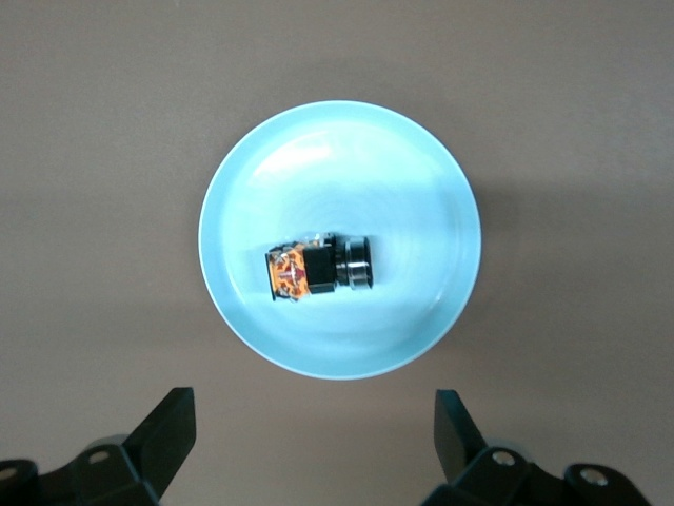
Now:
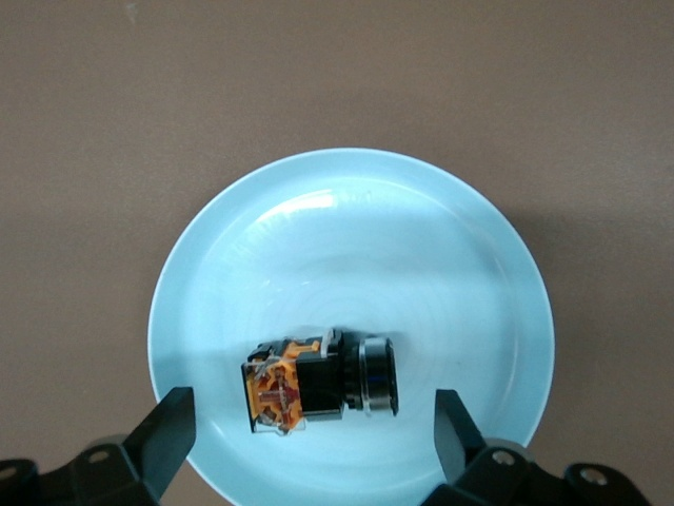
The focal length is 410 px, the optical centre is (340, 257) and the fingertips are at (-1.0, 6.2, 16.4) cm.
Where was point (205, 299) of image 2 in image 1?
[237, 213]
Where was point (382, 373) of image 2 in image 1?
[361, 260]
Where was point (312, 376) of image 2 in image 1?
[313, 260]
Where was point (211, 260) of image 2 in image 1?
[240, 185]
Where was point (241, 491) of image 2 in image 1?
[265, 343]
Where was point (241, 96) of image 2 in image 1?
[259, 62]
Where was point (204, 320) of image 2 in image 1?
[236, 228]
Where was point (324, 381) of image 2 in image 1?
[322, 263]
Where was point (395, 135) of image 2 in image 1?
[373, 91]
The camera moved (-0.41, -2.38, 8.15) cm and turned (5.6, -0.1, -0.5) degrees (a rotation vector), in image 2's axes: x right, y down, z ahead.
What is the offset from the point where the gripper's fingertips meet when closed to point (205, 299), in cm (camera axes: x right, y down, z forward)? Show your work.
Match in image 1: (237, 213)
Lens distortion: small
Corrected for the turn = (237, 213) rotated by (-5.6, 0.1, 0.5) degrees = (239, 252)
Parallax in y = 252 - 299 = -47 px
Pixels from centre = 252 - 257 = -5 px
Depth = (focal length * move down - pixels from centre * move ahead) / parallax = (410 * (-2.38) - (-5) * 8.15) / (-47) = (-975.8 - (-40.75)) / (-47) = -935.05 / (-47) = 19.9 cm
Right of the camera = (x - centre x) * depth / focal length = (205 - 340) * 19.9 / 410 = -6.6 cm
Down from the camera = (y - centre y) * depth / focal length = (299 - 257) * 19.9 / 410 = 2.0 cm
Offset = (right, down, depth) - fingertips = (-6.6, 2.0, 19.9) - (-1.0, 6.2, 16.4) = (-5.6, -4.2, 3.5) cm
Between the fingers? no
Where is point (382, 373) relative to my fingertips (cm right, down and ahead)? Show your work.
Match in image 1: (361, 260)
Lens distortion: small
Corrected for the turn = (361, 260) rotated by (-5.6, 0.1, 0.5) degrees = (362, 300)
Parallax in y = 300 - 373 = -73 px
Pixels from centre = 300 - 257 = 43 px
Depth = (focal length * move down - pixels from centre * move ahead) / parallax = (410 * (-2.38) - 43 * 8.15) / (-73) = (-975.8 - 350.45) / (-73) = -1326.25 / (-73) = 18.2 cm
Right of the camera = (x - centre x) * depth / focal length = (382 - 340) * 18.2 / 410 = 1.9 cm
Down from the camera = (y - centre y) * depth / focal length = (373 - 257) * 18.2 / 410 = 5.1 cm
Offset = (right, down, depth) - fingertips = (1.9, 5.1, 18.2) - (-1.0, 6.2, 16.4) = (2.9, -1.1, 1.8) cm
Between the fingers? no
